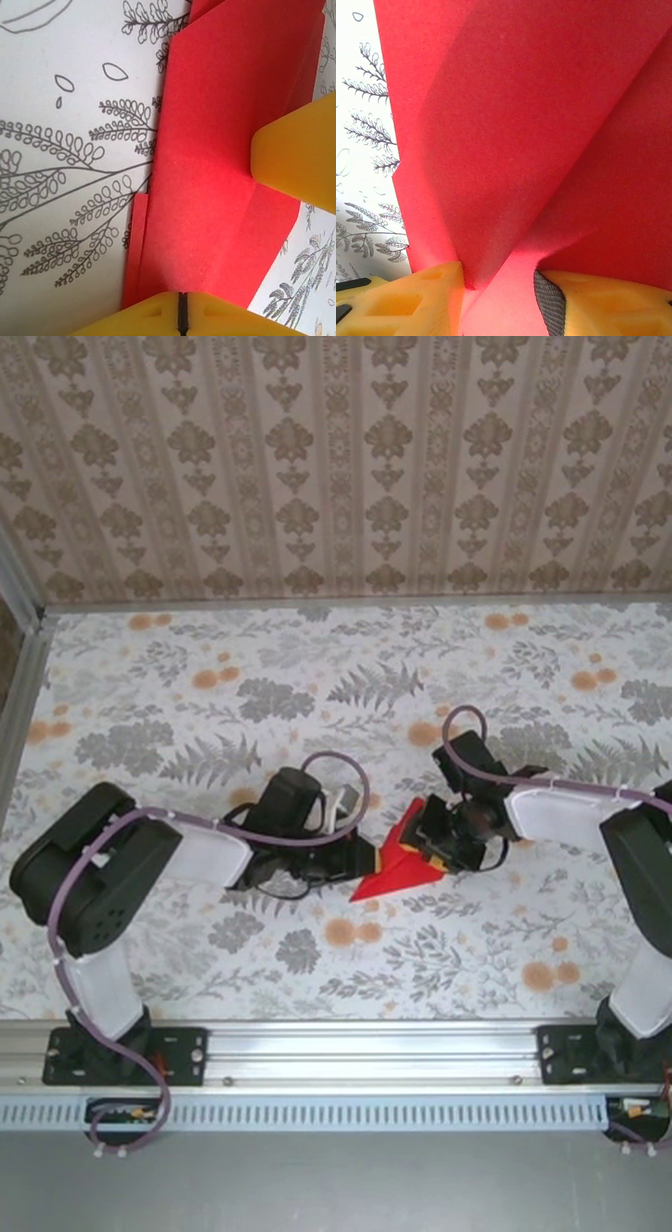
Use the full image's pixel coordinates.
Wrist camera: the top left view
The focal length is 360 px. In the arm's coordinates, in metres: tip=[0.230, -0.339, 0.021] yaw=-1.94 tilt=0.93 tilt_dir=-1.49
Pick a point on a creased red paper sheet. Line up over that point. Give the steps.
Creased red paper sheet: pixel (221, 139)
Spot straight below the gripper: (162, 301)
Error right in the picture ~ 0.016 m
Error up in the picture ~ 0.044 m
Picture right, in the arm's axes = (cos(yaw), sin(yaw)) = (cos(-1.94), sin(-1.94)) = (-0.361, -0.933)
Picture up, in the arm's axes = (-sin(yaw), cos(yaw)) = (0.933, -0.361)
Move = error right * picture right + error up * picture up = 0.016 * (-0.361, -0.933) + 0.044 * (0.933, -0.361) = (0.035, -0.031) m
Target = tip + move = (0.230, -0.339) + (0.035, -0.031) = (0.265, -0.370) m
Length of the move = sqrt(0.035**2 + (-0.031)**2) = 0.047 m
Already lined up (within 0.02 m)? 0.047 >= 0.02, so no
